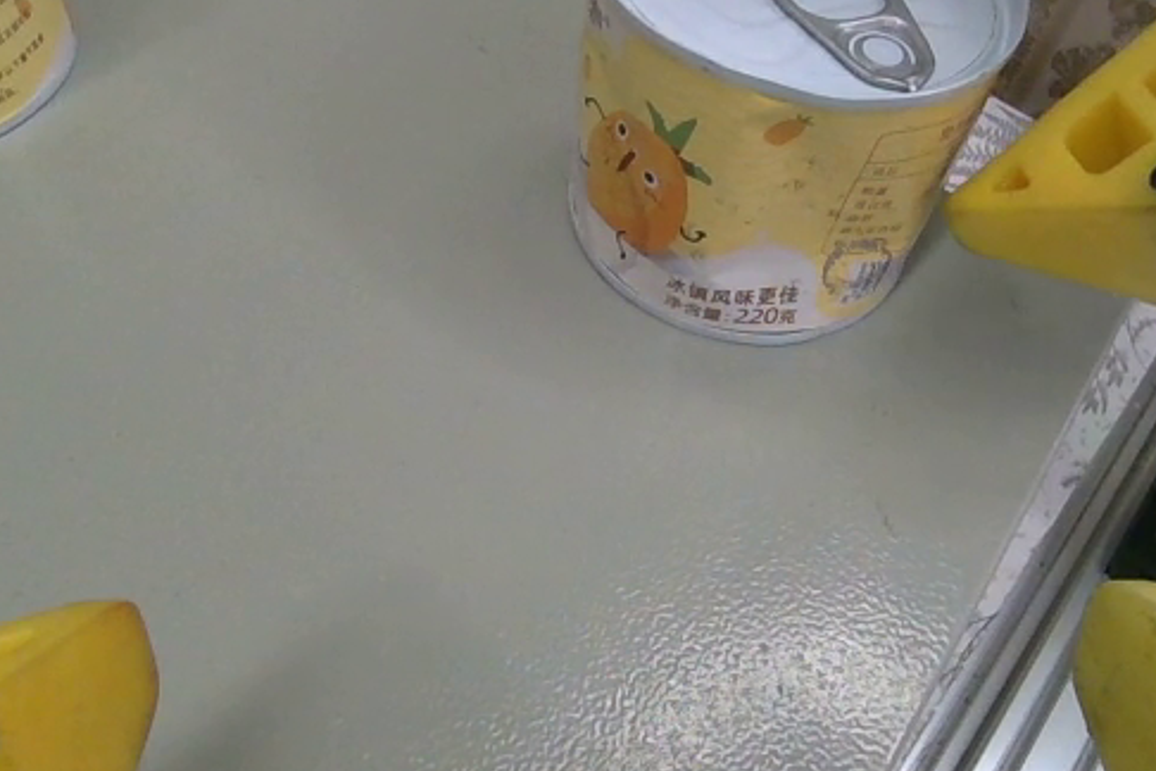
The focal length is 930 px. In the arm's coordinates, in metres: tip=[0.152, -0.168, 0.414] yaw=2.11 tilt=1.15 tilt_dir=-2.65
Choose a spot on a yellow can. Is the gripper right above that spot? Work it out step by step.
Yellow can: at (807, 22)
Spot straight below the gripper: (579, 766)
Error right in the image ≈ 0.030 m
Error up in the image ≈ 0.091 m
Image right, in the arm's axes = (cos(yaw), sin(yaw)) = (cos(2.11), sin(2.11)) = (-0.513, 0.858)
Image up, in the arm's axes = (-sin(yaw), cos(yaw)) = (-0.858, -0.513)
Move = error right · image right + error up · image up = 0.030 · (-0.513, 0.858) + 0.091 · (-0.858, -0.513) = (-0.093, -0.021) m
Target = tip + move = (0.152, -0.168) + (-0.093, -0.021) = (0.059, -0.189) m
Length of the move = √((-0.093)² + (-0.021)²) = 0.095 m
Lined up (within 0.02 m)? 0.095 ≥ 0.02, so no
